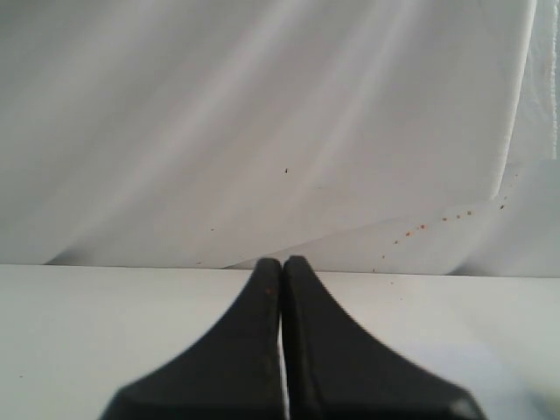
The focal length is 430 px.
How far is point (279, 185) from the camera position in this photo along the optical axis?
2.399 feet

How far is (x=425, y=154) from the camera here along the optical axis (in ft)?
2.394

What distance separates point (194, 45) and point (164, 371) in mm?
619

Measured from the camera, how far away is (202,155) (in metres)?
0.696

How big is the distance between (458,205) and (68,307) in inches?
25.92

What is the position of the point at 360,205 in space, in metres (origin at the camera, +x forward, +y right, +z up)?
(0.763, 0.146, -0.026)

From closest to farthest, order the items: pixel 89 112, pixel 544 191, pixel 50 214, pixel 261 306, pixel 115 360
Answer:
pixel 261 306 → pixel 115 360 → pixel 89 112 → pixel 50 214 → pixel 544 191

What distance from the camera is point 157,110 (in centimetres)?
65.9

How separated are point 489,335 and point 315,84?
1.524ft

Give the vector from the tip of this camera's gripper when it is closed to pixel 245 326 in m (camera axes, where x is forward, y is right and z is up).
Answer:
(-0.040, -0.008, 0.007)

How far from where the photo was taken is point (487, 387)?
21.45 inches

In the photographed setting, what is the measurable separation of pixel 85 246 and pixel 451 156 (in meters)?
0.644

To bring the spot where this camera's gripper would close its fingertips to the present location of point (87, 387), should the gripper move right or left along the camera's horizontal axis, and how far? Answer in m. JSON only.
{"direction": "left", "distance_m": 0.215}

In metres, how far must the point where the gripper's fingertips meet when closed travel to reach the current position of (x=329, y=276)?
0.697

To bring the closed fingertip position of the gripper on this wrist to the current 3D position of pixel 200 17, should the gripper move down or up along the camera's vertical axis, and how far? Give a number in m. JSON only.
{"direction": "up", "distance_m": 0.276}

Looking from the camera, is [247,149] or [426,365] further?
[247,149]

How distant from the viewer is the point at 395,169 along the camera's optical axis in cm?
73.7

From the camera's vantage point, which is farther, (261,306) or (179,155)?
(179,155)

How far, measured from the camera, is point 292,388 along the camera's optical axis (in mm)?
89

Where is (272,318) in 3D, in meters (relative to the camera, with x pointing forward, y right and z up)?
(0.084, -0.001, -0.025)

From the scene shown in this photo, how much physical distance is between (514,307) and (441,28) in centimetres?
48.4

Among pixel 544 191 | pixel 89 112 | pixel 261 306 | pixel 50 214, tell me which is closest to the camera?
pixel 261 306

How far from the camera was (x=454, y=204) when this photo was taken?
0.775 meters

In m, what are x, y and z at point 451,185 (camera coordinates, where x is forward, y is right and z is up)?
(0.759, 0.303, 0.008)

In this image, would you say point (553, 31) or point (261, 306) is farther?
point (553, 31)

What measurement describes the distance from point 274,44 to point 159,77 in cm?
17.6

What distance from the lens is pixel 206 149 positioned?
692 mm
